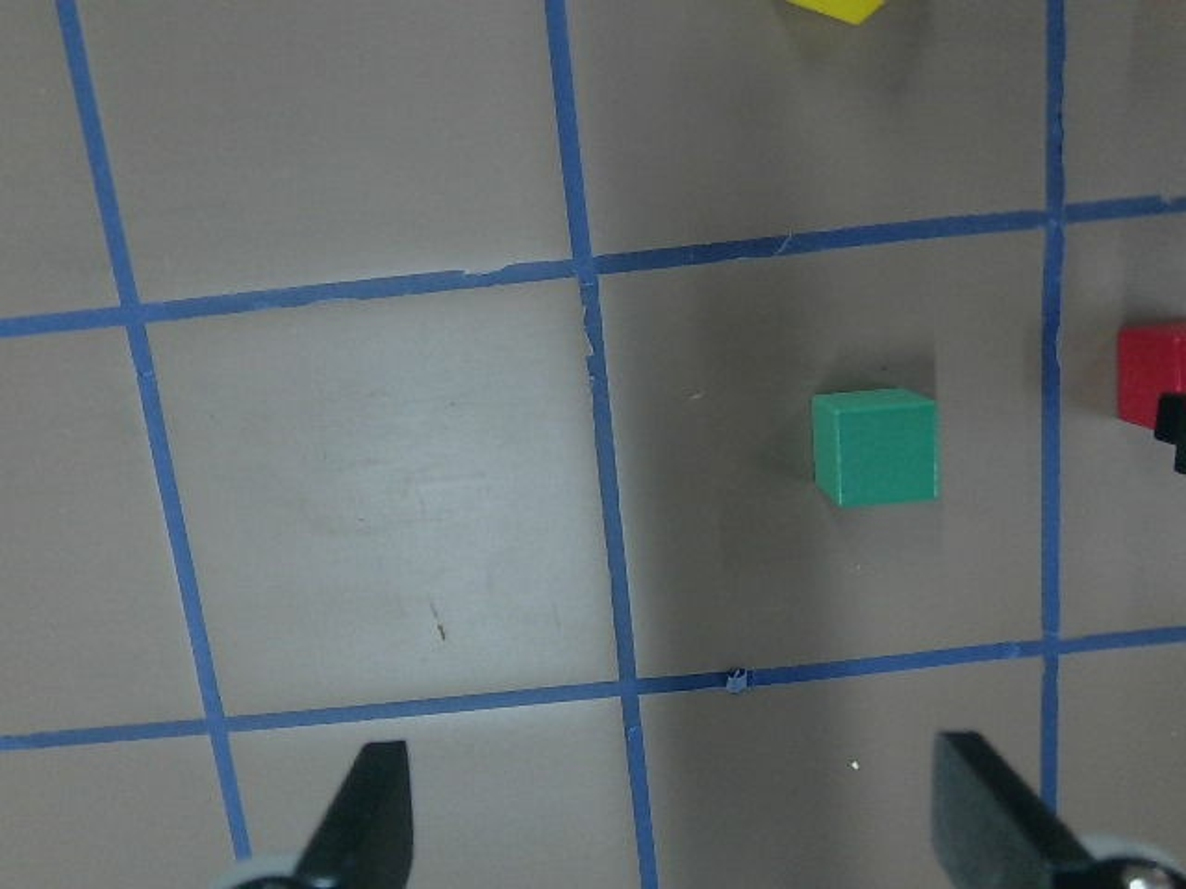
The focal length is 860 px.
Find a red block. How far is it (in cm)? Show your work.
Pixel: (1151, 352)
Edges: (1151, 326), (1151, 428)
Apparent size = 428 − 326 = 102 px
Real size ≈ 5.1 cm
Distance = focal length × real size ÷ apparent size = 860 × 5.1 ÷ 102 = 43.0 cm
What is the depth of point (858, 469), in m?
0.415
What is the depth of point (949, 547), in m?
0.476
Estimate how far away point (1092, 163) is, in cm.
43.4
